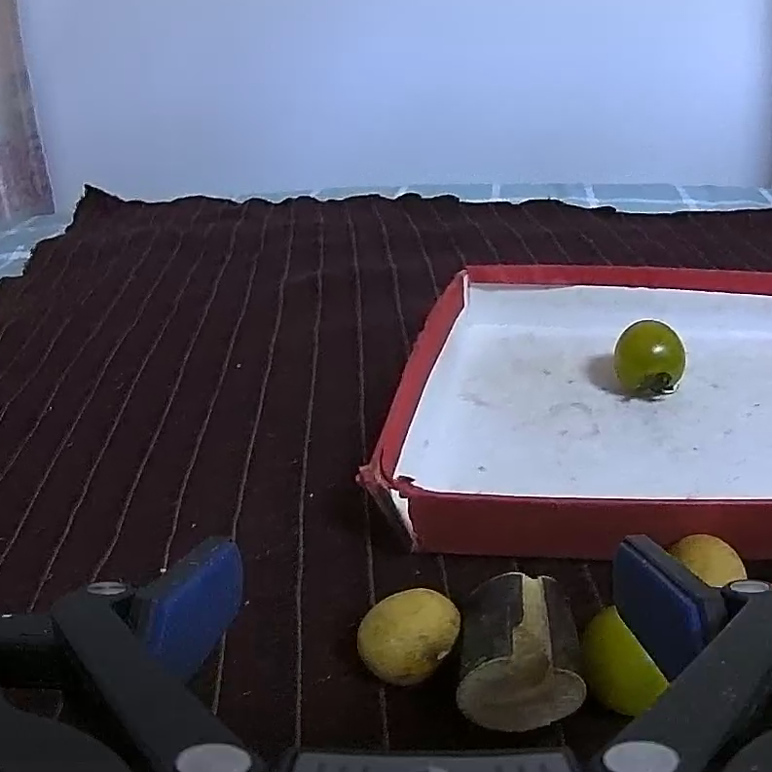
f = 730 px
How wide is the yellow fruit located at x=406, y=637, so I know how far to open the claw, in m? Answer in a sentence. A grasp on the yellow fruit located at x=406, y=637 requires a jaw opening of about 0.025 m.
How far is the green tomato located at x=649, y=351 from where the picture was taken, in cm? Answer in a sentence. Seen from the camera, the green tomato located at x=649, y=351 lies at a depth of 31.6 cm.
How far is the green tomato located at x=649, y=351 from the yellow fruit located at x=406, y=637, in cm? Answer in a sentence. Measured in 3D, the distance from the green tomato located at x=649, y=351 to the yellow fruit located at x=406, y=637 is 18.2 cm.
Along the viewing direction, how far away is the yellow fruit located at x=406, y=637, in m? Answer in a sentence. Seen from the camera, the yellow fruit located at x=406, y=637 lies at a depth of 0.192 m.
